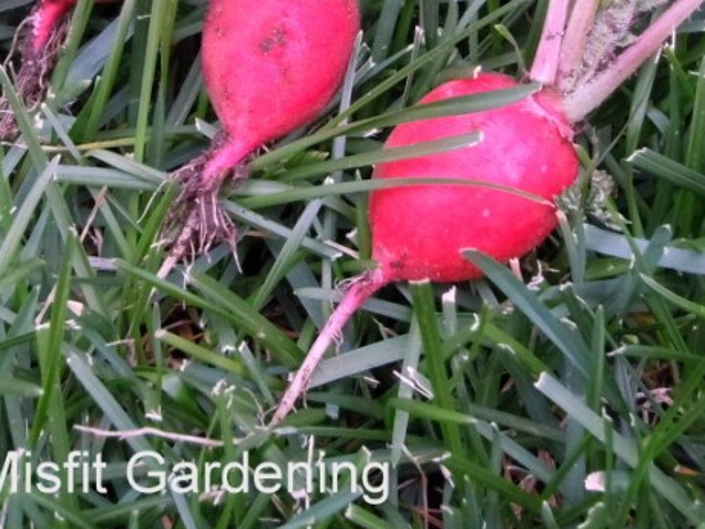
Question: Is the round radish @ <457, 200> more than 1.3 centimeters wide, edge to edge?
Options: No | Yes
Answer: Yes

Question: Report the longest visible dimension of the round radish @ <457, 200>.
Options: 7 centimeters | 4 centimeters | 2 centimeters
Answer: 7 centimeters

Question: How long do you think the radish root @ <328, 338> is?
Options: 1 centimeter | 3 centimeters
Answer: 3 centimeters

